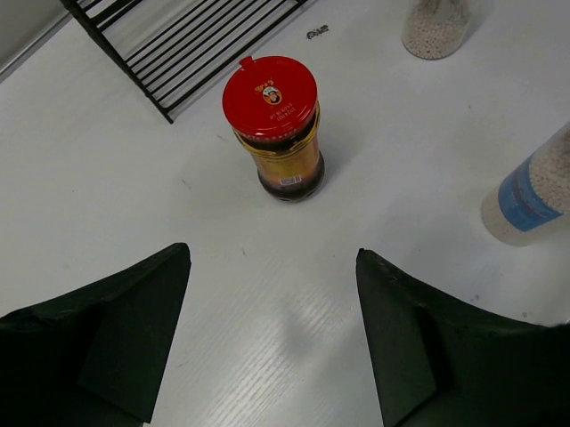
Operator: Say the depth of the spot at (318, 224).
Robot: About 343 millimeters from the camera.
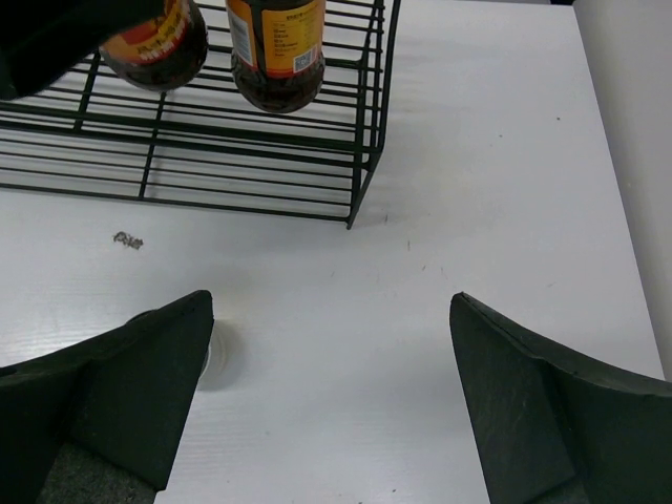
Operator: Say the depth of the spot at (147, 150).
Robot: About 428 millimeters from the camera.
